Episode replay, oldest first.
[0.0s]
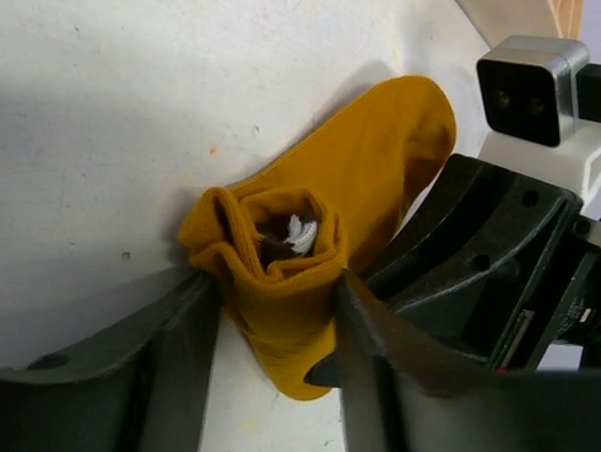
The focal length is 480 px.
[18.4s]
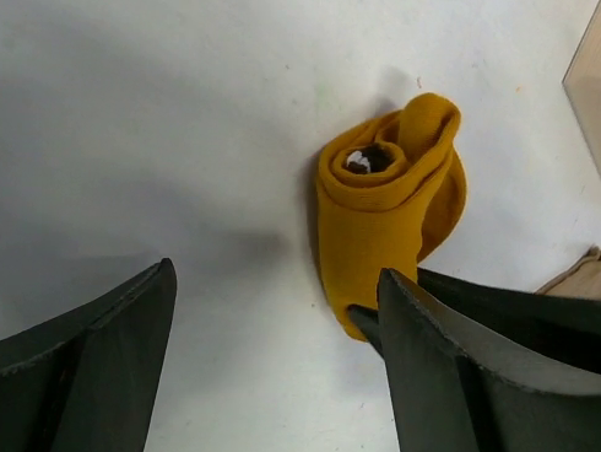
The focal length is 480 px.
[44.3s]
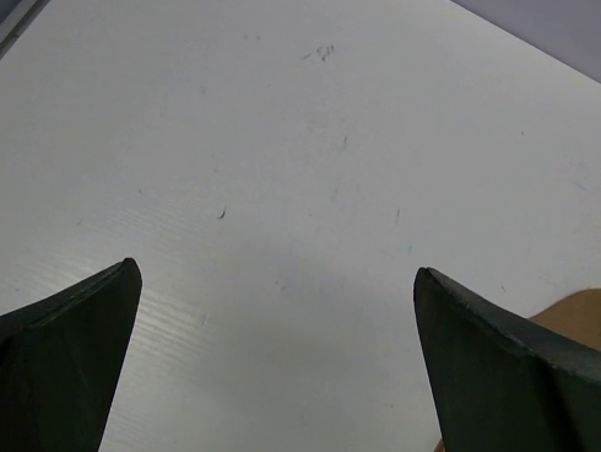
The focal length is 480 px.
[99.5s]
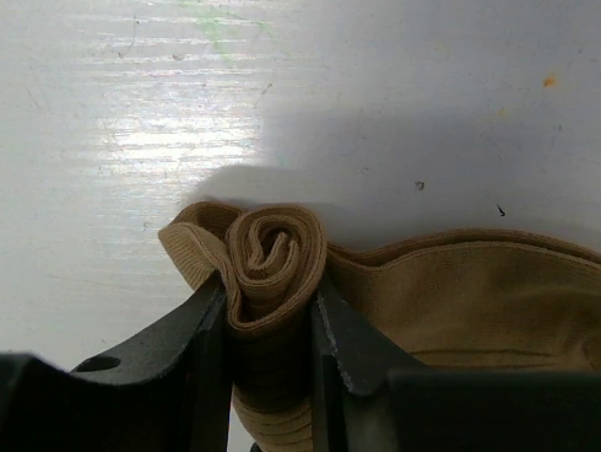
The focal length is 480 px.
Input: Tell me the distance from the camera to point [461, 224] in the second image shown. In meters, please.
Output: 0.302 m
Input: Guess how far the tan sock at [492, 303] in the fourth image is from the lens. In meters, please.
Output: 0.148 m
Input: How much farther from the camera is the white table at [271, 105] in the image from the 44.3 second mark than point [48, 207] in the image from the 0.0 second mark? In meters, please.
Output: 0.345 m
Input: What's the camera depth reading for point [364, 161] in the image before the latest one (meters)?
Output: 0.465 m
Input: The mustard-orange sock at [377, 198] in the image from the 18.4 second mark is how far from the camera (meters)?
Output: 0.169 m
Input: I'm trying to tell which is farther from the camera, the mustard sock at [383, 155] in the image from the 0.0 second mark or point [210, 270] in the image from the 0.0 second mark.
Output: The mustard sock at [383, 155] in the image from the 0.0 second mark
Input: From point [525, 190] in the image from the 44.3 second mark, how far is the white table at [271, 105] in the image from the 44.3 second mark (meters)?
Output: 0.287 m
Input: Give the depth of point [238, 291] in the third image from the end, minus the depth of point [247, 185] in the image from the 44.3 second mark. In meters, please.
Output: -0.232 m
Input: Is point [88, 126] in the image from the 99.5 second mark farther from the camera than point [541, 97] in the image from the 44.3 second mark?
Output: No
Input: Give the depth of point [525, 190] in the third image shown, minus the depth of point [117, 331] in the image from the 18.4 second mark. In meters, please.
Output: 0.415 m
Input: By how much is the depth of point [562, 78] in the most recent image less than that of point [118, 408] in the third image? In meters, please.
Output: 0.209 m
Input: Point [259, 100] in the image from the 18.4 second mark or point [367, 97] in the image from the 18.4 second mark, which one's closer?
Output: Point [259, 100] in the image from the 18.4 second mark
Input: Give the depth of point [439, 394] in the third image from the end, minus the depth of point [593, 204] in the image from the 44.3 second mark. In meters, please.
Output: -0.455 m
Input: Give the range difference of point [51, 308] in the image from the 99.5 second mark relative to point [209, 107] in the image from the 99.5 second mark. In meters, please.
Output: 0.043 m
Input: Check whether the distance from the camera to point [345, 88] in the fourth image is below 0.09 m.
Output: No
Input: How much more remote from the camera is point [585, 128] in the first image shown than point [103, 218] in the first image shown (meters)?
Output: 0.088 m
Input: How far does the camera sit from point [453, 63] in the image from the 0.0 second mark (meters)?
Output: 0.326 m
